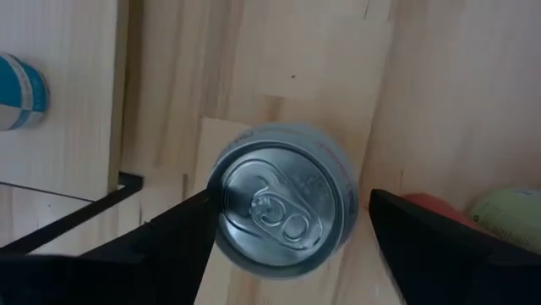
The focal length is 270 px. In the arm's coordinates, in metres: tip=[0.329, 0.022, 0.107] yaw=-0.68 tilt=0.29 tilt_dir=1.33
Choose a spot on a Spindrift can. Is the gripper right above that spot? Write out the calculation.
Spindrift can: at (282, 180)
Where the gripper would land: (297, 203)
Gap right in the image ≈ -0.005 m
Gap up in the image ≈ 0.010 m
Image right, in the arm's axes = (cos(yaw), sin(yaw)) = (cos(-0.68), sin(-0.68)) = (0.778, -0.629)
Image up, in the arm's axes = (-sin(yaw), cos(yaw)) = (0.629, 0.778)
Move = gap right * image right + gap up * image up = -0.005 * (0.778, -0.629) + 0.010 * (0.629, 0.778) = (0.002, 0.011) m
Goal = tip + move = (0.329, 0.022) + (0.002, 0.011) = (0.331, 0.033) m
Length of the move = sqrt(0.002^2 + 0.011^2) = 0.011 m
Lined up (within 0.02 m)? 0.011 < 0.02, so yes
